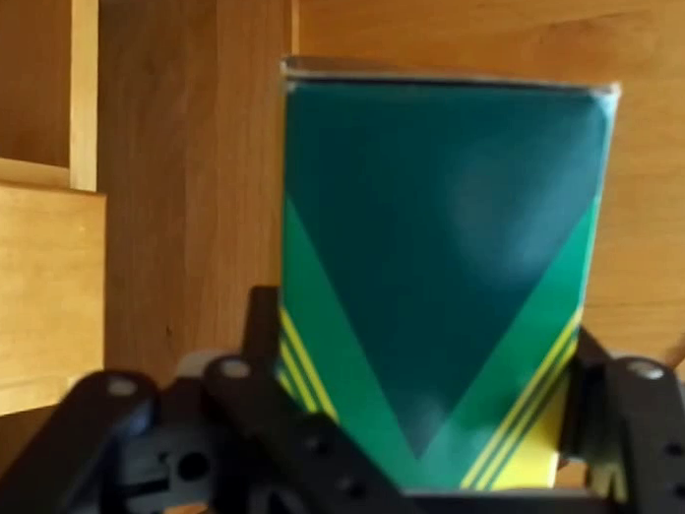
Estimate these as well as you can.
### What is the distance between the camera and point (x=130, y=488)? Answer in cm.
Around 11.1 cm

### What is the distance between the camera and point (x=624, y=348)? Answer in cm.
Around 33.9 cm

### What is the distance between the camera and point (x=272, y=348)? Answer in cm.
Around 13.2 cm

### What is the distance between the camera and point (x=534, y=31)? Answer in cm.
Around 35.4 cm

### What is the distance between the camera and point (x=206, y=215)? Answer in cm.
Around 41.7 cm

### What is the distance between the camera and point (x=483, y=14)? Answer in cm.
Around 36.2 cm

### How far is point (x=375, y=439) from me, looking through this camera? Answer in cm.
Around 13.7 cm

